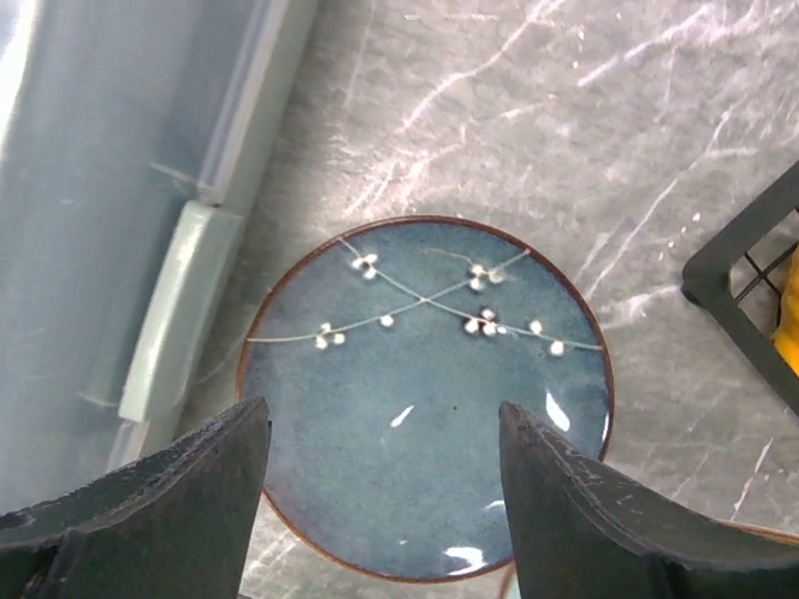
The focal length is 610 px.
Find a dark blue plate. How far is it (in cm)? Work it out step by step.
Position in the image: (422, 324)
Edge pixels: (295, 530), (541, 257)
Size in pixels = sqrt((541 - 295)^2 + (530 - 257)^2) = 367 px
Actual size ≈ 21.0 cm
Depth = focal length * actual size / size in pixels = 610 * 21.0 / 367 = 34.9 cm
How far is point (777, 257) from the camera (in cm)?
34.5
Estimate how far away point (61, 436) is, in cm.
21.3
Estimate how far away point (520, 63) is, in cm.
34.1
